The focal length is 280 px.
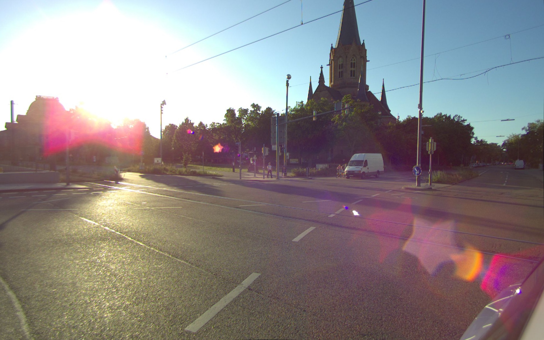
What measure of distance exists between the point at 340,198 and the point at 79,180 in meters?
17.7

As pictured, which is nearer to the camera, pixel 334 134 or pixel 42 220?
pixel 42 220

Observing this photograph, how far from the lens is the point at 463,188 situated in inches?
701

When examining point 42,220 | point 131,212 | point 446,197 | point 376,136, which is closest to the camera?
point 42,220

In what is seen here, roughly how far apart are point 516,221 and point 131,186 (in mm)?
16023

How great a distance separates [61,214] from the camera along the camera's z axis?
728 centimetres

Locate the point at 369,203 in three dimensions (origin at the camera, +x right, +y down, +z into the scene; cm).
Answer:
(372, 131, 1041)

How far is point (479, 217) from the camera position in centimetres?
795

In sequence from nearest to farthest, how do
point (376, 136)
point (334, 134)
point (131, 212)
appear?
point (131, 212)
point (376, 136)
point (334, 134)

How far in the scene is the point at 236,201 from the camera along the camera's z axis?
10425 mm

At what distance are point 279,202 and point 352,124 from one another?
121ft

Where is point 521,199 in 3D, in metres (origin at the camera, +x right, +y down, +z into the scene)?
(11.37, 1.41, 12.65)

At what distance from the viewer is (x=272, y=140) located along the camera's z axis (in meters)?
28.8

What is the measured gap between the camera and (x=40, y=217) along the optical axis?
6745 mm

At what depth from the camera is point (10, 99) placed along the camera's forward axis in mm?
28461

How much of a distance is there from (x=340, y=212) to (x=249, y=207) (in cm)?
292

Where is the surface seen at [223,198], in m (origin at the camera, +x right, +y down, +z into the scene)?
(-1.77, 1.21, 11.00)

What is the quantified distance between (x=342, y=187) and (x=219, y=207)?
1011 cm

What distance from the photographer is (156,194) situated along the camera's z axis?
12.3 metres

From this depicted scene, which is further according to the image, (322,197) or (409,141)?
(409,141)

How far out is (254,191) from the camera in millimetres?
13666

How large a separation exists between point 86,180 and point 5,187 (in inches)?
265

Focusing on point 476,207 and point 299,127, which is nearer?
point 476,207
